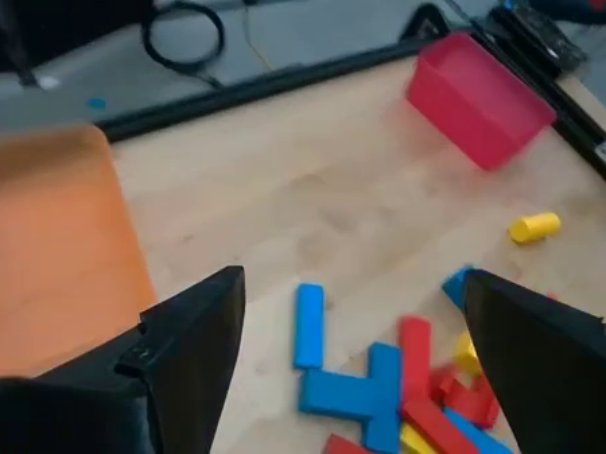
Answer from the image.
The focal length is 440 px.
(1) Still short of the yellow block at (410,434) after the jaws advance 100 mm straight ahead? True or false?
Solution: true
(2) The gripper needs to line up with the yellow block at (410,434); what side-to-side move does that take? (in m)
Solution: Should be 0.072 m right.
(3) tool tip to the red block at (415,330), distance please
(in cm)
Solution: Estimated at 33.9 cm.
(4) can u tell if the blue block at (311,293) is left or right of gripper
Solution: Looks like left.
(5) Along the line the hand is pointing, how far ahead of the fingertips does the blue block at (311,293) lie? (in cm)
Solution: I'd say 26.3 cm.
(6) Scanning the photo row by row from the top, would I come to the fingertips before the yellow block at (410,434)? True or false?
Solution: True.
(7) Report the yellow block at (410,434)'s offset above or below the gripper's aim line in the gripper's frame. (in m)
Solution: It's 0.247 m down in the gripper's frame.
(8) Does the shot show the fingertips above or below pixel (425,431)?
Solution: The fingertips appear above pixel (425,431) in the shot.
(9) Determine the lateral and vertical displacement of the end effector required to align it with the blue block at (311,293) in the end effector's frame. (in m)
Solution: You'd move 0.012 m left and 0.152 m down.
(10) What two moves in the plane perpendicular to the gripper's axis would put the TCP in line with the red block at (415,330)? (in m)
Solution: It's 0.088 m right and 0.194 m down in the gripper's frame.
